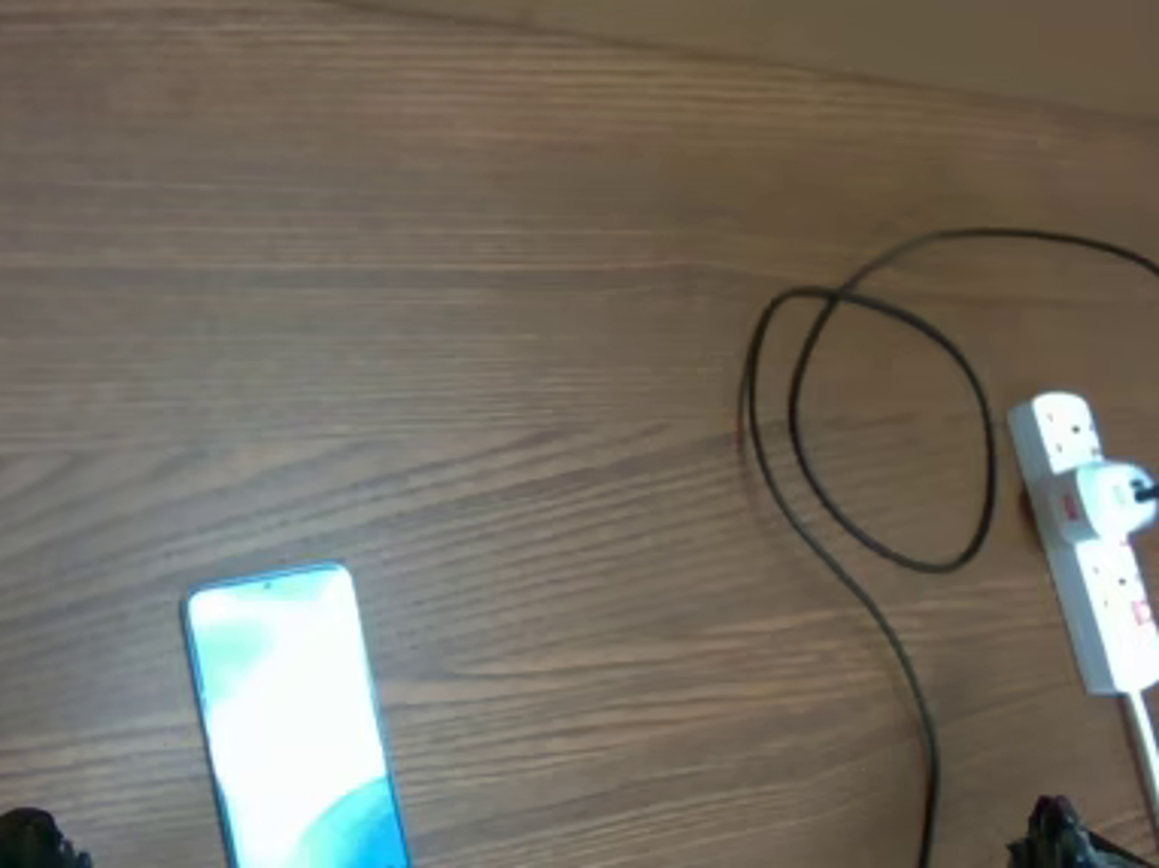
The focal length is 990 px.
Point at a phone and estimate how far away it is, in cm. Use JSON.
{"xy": [292, 729], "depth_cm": 43.9}
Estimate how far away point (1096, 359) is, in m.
0.751
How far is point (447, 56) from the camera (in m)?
0.570
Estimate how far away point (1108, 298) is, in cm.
77.6
